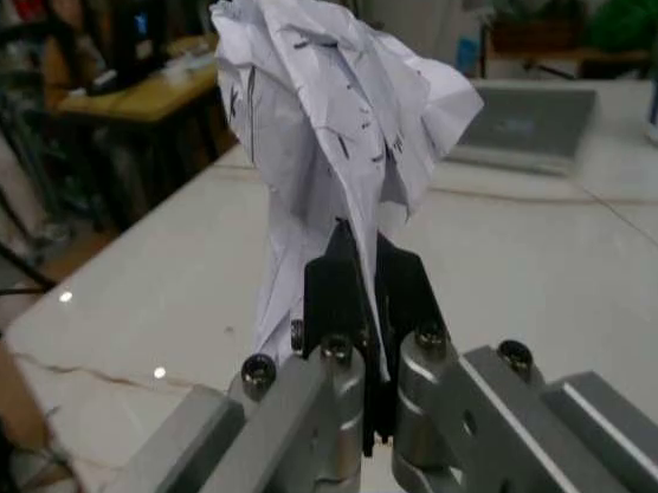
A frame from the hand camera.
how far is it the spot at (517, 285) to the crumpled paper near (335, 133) 33.2 centimeters
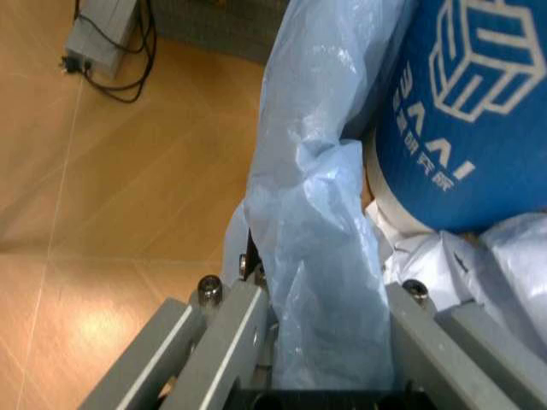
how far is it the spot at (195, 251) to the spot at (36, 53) 65.5 centimeters
